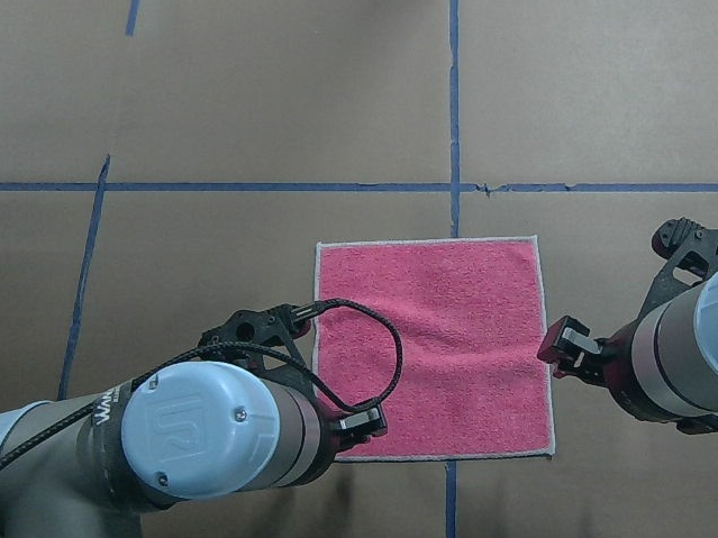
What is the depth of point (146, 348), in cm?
82.8
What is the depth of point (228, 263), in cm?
86.2
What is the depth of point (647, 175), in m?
0.901
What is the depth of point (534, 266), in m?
0.859
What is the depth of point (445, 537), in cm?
76.4
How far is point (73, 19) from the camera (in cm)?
97.7
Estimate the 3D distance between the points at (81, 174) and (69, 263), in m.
0.109
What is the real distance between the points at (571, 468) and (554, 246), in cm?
24.2
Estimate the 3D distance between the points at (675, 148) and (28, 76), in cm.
77.7
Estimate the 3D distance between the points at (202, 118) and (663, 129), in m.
0.545
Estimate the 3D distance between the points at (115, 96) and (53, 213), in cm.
16.0
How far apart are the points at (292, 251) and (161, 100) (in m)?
0.259
